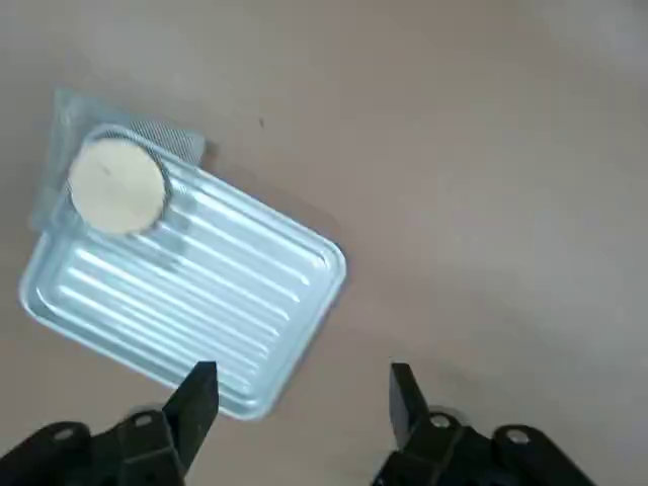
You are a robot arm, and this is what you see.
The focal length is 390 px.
gripper advance to level with the ribbed tray at (x=193, y=284) - 21.5 centimetres
required lateral move for the ribbed tray at (x=193, y=284) - left
